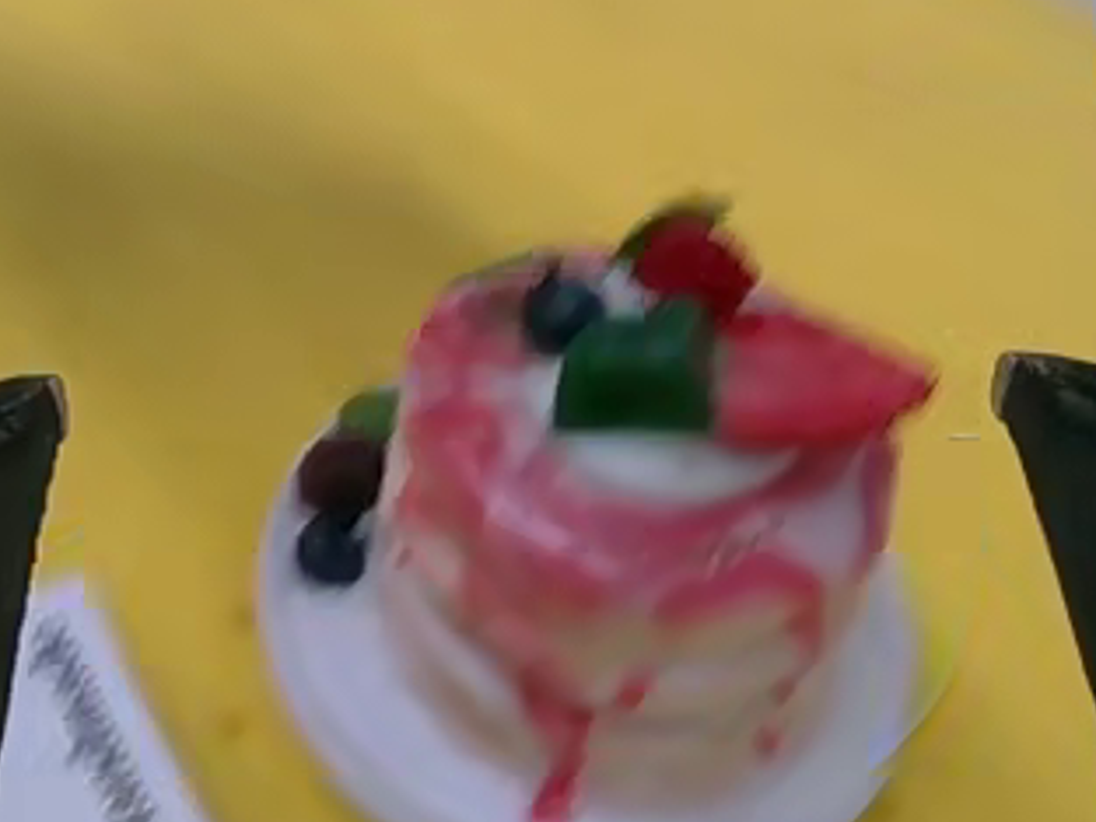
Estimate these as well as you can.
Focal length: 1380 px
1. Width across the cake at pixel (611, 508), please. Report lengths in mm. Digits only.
89
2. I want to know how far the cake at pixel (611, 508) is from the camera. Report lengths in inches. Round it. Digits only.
8
